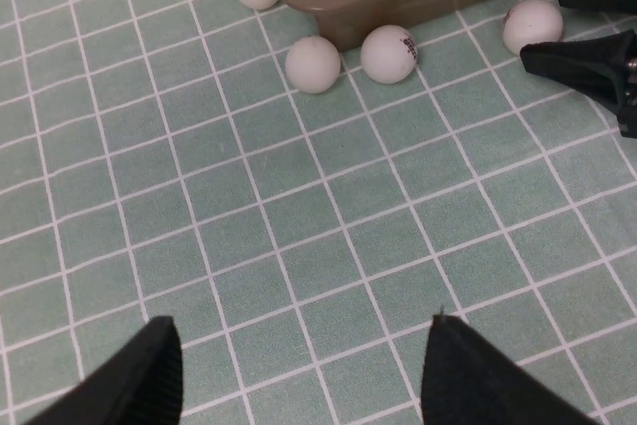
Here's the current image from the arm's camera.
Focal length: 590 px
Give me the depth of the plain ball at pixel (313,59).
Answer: 0.407 metres.
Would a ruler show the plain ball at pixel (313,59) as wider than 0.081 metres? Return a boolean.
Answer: False
